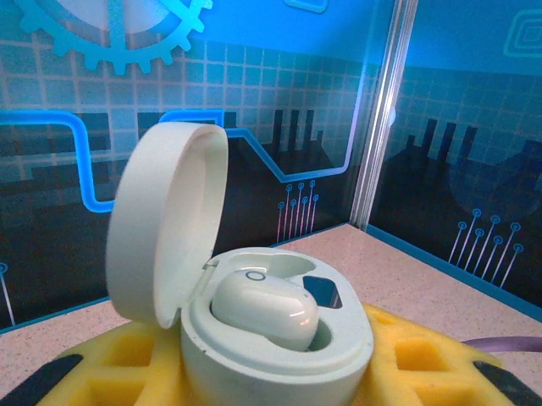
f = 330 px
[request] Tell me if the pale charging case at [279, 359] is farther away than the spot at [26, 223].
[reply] no
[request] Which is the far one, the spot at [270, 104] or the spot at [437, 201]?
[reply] The spot at [437, 201] is further.
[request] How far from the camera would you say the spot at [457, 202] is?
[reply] I'd say 0.723 m.
